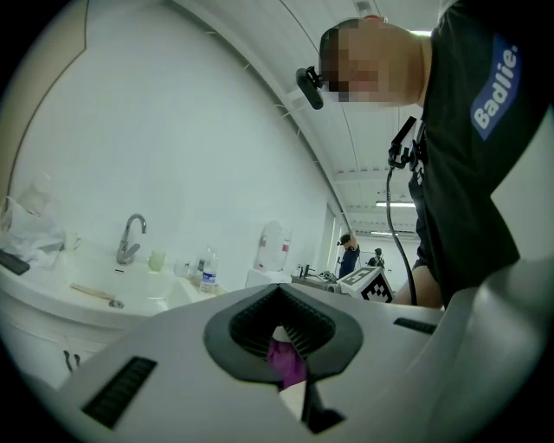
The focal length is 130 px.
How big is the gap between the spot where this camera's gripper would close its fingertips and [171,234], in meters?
0.870

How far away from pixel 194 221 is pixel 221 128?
30.17 inches

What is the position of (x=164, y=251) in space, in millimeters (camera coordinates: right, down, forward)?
(-685, 181, 638)

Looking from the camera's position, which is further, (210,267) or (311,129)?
(311,129)

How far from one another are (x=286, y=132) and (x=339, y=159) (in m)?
1.324

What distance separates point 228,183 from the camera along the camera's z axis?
992 millimetres

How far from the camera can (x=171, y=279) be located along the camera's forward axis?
562 mm

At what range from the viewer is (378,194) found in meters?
2.902

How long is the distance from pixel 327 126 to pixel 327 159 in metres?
0.757

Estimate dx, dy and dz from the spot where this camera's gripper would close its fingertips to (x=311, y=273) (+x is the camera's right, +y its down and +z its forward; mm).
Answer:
(553, 821, 1943)

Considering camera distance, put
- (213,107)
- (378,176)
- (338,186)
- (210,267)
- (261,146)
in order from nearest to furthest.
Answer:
(210,267) < (213,107) < (261,146) < (378,176) < (338,186)

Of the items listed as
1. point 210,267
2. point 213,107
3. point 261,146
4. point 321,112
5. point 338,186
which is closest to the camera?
point 210,267

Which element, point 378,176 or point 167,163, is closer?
point 167,163

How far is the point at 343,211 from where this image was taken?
162.49 inches

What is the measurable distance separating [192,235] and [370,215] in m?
4.961

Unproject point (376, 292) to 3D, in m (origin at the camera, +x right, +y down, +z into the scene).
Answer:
(0.149, 0.106, 0.153)

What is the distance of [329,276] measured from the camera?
6.501ft

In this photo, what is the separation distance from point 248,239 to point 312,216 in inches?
56.55

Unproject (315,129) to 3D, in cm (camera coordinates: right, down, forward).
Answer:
(60.9, -148.8, 179.7)

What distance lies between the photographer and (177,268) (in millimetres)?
646

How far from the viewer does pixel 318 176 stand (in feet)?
8.247

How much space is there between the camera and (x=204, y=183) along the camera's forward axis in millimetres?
834

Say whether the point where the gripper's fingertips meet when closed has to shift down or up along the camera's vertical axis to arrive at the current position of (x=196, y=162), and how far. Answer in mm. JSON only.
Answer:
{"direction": "up", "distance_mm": 466}

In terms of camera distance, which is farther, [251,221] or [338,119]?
[338,119]

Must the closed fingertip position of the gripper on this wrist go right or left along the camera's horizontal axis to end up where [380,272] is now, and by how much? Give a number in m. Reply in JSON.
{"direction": "right", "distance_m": 0.151}

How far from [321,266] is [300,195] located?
233.9 cm

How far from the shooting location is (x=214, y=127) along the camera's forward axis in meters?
0.832
